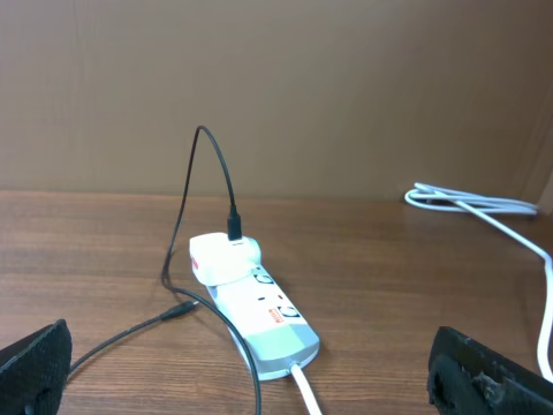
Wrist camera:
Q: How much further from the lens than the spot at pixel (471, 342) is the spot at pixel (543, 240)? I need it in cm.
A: about 49.4 cm
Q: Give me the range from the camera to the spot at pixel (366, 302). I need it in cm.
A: about 41.0 cm
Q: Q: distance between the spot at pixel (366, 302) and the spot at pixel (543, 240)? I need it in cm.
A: about 34.6 cm
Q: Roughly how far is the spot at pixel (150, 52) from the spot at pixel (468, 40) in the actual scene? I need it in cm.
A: about 47.1 cm
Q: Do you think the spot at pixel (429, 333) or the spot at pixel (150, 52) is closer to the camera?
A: the spot at pixel (429, 333)
